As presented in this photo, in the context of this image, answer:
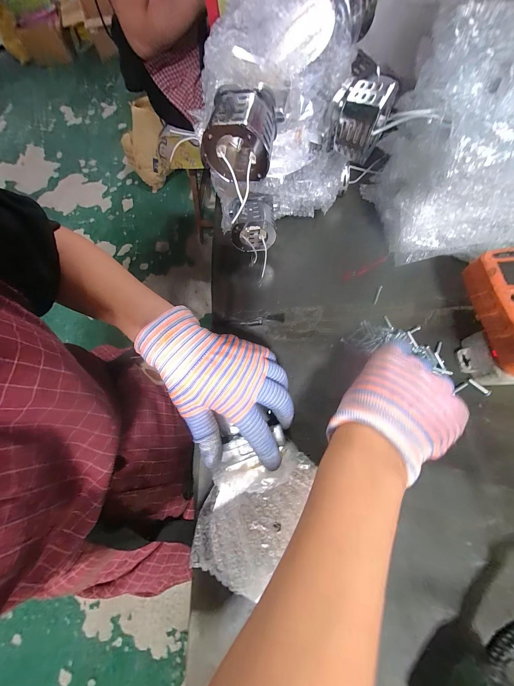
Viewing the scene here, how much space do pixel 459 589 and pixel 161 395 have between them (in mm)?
374

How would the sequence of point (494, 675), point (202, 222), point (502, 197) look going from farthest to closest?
point (202, 222) → point (502, 197) → point (494, 675)

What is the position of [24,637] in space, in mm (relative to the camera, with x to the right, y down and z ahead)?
(-789, 999, 807)

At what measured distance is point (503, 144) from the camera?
171 mm

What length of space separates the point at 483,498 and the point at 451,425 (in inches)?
5.15

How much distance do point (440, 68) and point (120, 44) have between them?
0.965 meters

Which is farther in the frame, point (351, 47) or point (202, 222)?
point (202, 222)

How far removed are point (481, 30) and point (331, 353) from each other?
26.5cm

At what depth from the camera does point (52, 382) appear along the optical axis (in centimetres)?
17.8

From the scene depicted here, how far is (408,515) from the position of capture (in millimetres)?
234

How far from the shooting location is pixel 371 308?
300mm

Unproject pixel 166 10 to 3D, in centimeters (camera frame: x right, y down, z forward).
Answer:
(-22.4, -82.1, 58.7)

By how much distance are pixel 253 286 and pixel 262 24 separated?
0.745ft

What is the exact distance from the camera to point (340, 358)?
27.9 cm

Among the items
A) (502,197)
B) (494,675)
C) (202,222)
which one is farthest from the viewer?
(202,222)

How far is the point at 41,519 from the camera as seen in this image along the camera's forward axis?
0.566 ft

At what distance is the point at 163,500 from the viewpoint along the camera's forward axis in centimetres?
31.6

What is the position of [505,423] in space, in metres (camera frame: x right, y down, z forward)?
(0.262, 0.085, 0.250)

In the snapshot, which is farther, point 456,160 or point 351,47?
point 351,47

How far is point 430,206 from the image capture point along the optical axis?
0.254 meters

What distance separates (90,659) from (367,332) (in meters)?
1.317

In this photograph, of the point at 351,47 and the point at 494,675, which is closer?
the point at 494,675

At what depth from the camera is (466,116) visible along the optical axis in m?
0.175
